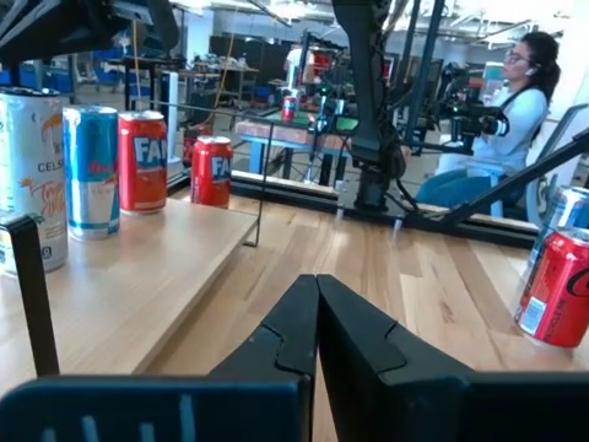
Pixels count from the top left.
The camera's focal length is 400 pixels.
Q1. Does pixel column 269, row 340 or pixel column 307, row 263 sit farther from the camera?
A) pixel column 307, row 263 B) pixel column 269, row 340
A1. A

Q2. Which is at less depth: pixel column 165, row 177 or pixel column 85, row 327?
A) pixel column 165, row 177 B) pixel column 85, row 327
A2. B

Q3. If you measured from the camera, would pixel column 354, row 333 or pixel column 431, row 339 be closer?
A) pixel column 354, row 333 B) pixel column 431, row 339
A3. A

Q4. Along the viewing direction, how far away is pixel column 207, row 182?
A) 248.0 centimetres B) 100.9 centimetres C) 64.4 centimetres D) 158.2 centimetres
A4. C

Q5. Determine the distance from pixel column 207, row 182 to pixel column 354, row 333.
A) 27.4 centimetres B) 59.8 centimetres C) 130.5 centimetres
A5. B

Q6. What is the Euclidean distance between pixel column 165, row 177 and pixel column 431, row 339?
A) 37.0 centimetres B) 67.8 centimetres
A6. A

